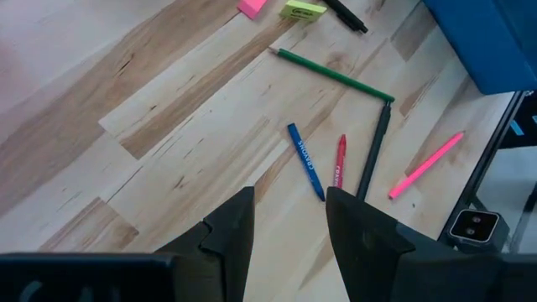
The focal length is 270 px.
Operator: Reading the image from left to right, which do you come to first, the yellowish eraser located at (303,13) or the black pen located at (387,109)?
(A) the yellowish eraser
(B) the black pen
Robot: A
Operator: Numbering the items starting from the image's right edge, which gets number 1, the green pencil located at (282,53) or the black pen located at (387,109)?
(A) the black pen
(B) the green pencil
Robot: A
